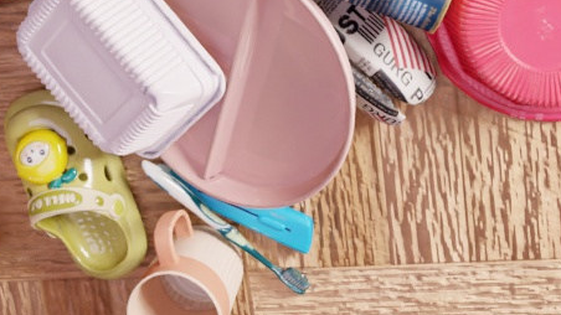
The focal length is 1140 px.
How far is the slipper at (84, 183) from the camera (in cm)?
100.2
